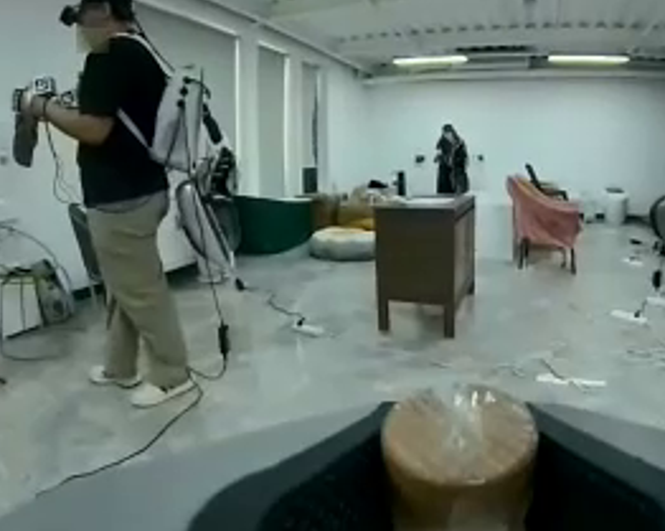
the camera and point (151,199) more than 0.8 m apart? (yes/no) Answer: Yes.
which of point (156,120) and point (501,372) does the camera see from farther away Answer: point (501,372)
Estimate the extra distance from the camera to point (491,171) compared with point (338,257). [meters] Leave out the unit. Answer: 1.32
From where the camera sits, does point (181,11) lie nearer than point (483,82)? (yes/no) Answer: Yes.
distance from point (338,257) to point (501,372)? [meters] Leave out the unit. Answer: 2.42
